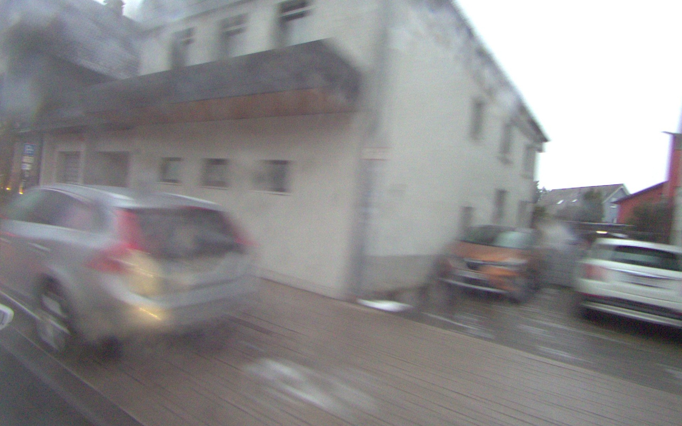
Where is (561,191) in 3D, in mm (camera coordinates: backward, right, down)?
(-62410, 39039, -5365)

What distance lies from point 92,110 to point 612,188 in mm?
63790

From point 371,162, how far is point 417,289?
10.6 feet

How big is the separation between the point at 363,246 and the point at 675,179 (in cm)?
2855

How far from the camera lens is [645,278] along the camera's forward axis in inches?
231

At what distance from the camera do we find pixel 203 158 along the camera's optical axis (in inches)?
318

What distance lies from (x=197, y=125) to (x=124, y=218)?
5831 mm

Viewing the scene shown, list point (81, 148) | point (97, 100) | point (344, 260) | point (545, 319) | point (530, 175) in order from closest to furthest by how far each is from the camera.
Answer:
1. point (344, 260)
2. point (545, 319)
3. point (97, 100)
4. point (81, 148)
5. point (530, 175)

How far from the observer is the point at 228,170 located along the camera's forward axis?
295 inches

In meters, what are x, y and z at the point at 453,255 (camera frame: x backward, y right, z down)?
(-8.34, 2.63, 0.76)

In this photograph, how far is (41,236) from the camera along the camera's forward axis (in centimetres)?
320

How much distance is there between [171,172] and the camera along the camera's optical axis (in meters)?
8.94

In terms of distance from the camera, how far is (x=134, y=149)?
9.65 m

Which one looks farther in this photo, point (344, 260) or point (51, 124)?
point (51, 124)

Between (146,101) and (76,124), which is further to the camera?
(146,101)

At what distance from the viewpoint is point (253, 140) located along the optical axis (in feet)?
23.7

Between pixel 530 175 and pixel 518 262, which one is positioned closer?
pixel 518 262

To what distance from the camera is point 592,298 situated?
6287mm

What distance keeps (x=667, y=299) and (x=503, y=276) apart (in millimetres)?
2451

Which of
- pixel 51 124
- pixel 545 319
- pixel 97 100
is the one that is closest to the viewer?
pixel 545 319

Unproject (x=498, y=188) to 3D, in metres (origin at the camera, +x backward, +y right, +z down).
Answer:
(-11.99, 5.32, -1.12)

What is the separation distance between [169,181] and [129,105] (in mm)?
1950

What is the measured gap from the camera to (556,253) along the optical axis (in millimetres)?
10957
